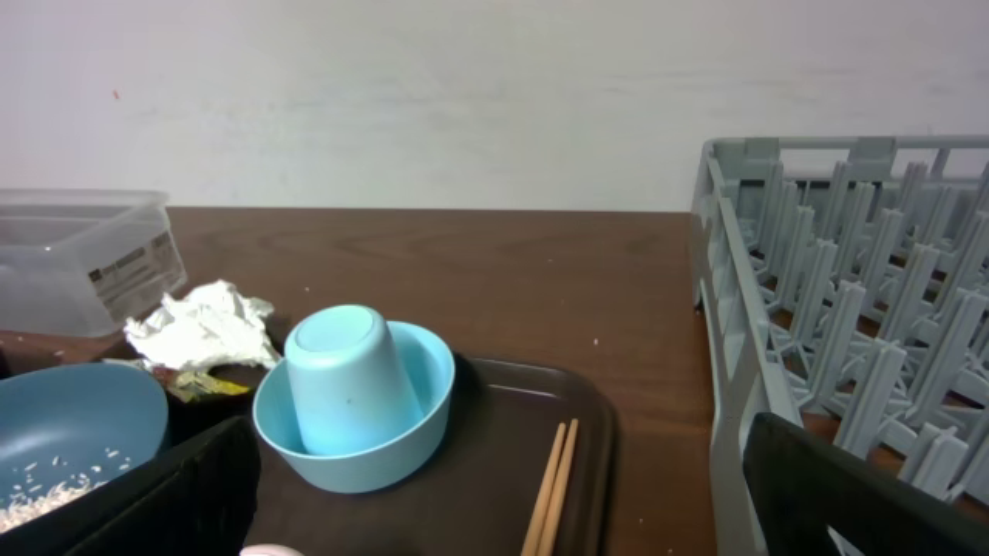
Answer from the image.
Lateral offset, tool tip to the dark-blue bowl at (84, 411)? (in cm) Round it. left: 28 cm
From the jaws, how far left or right is the pale blue-white cup? (in cm) Round it. left: 7 cm
Would you say the end effector should go up or down, in its camera view, to point directly at the black tray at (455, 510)? down
